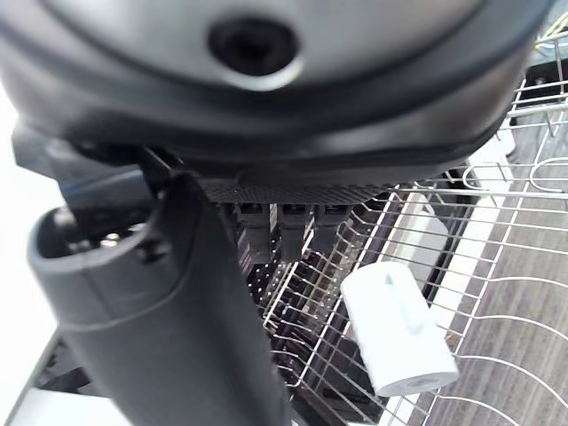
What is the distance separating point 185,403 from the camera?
0.202ft

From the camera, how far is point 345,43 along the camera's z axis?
0.043m

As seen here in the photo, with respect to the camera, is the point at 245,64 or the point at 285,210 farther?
the point at 285,210

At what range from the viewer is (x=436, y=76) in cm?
4.7

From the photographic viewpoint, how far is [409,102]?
4.9cm

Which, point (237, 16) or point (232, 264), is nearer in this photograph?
point (237, 16)

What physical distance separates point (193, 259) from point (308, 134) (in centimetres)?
3.4

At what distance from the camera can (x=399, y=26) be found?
41 mm

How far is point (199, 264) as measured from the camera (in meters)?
0.054

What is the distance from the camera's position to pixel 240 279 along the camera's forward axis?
6.8 centimetres

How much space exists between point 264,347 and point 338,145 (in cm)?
5.9

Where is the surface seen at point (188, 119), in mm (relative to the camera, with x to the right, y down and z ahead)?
(-17, -19, 49)

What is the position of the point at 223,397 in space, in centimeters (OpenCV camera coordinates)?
(-1.5, 4.3, 6.6)

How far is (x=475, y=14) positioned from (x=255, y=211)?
98mm

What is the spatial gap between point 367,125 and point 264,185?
0.112 feet

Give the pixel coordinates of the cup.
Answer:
(398, 329)

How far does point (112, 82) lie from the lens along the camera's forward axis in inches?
1.75

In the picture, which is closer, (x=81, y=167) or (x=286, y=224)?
(x=81, y=167)
